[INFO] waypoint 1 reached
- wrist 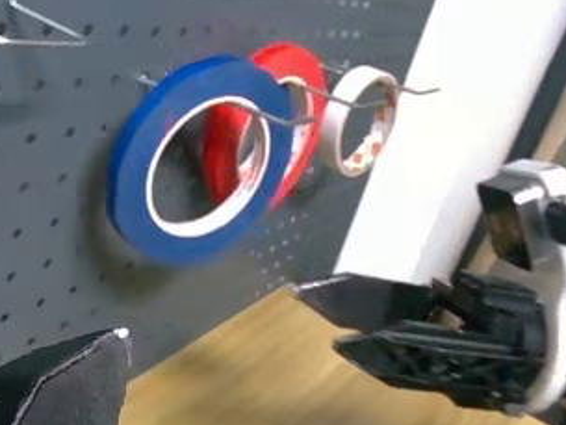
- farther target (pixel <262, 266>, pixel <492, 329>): pixel <262, 266>
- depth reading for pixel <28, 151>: 322 mm
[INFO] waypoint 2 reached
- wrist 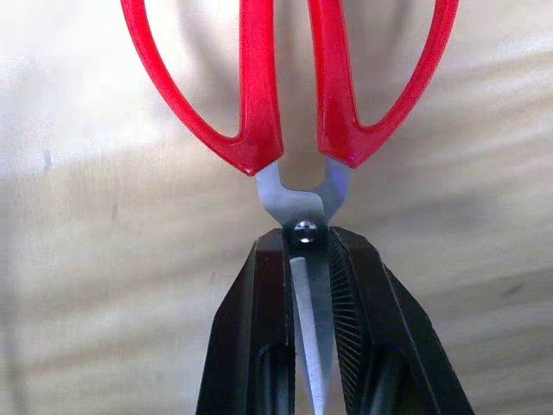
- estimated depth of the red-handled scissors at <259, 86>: 81 mm
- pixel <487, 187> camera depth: 126 mm
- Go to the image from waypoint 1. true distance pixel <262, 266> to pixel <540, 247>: 325 mm
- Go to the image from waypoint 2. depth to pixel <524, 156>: 125 mm
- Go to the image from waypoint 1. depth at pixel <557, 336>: 340 mm
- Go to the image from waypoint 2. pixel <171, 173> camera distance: 127 mm
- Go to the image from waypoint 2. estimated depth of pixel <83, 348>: 131 mm
